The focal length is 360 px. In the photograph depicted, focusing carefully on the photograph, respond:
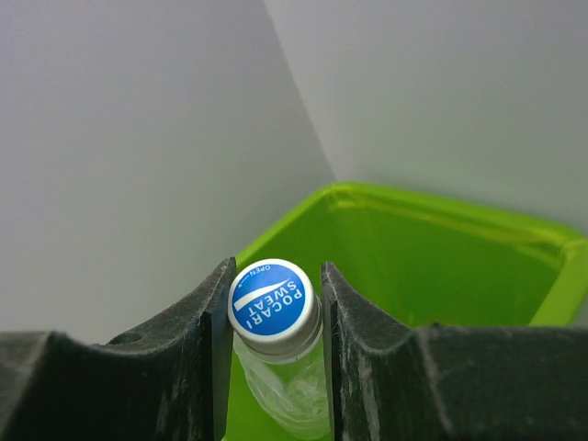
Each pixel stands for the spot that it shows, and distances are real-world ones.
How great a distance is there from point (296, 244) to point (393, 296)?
6.75 inches

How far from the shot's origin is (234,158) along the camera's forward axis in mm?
450

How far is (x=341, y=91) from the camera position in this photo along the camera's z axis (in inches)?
16.15

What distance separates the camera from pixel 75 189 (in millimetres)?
362

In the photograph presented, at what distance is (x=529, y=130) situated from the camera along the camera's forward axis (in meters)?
0.27

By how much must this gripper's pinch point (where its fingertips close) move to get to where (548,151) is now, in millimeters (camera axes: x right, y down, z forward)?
(196, -74, 119)

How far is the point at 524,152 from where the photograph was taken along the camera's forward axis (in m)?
0.28

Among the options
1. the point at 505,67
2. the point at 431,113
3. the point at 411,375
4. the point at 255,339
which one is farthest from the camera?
the point at 431,113

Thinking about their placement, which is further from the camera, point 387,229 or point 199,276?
point 199,276

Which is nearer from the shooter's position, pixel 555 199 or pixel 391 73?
pixel 555 199

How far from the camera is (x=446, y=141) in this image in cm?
33.7

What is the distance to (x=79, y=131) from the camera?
35.0 cm

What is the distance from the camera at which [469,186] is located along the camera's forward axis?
347 mm

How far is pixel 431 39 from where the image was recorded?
0.29 metres

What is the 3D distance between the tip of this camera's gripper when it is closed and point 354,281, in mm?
381

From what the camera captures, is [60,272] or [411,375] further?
[60,272]

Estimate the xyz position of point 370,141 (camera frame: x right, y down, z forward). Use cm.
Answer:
(8.7, -9.7, 42.3)

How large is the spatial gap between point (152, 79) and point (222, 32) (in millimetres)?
95

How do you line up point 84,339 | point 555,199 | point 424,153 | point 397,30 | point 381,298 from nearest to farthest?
point 555,199
point 397,30
point 424,153
point 84,339
point 381,298

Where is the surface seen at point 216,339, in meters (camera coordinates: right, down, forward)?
(-0.021, 0.031, 0.094)

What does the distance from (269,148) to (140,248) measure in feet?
0.66

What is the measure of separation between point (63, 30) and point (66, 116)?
74 millimetres

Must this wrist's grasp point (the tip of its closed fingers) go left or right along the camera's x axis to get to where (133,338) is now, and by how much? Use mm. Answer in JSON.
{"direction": "left", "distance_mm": 28}

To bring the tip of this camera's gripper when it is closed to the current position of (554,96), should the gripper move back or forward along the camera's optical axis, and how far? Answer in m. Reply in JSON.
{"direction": "forward", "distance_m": 0.095}

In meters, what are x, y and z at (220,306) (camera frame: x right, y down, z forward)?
(-0.022, 0.024, 0.104)

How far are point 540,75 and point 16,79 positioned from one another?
1.375 feet

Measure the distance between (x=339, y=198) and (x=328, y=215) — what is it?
2.6 cm
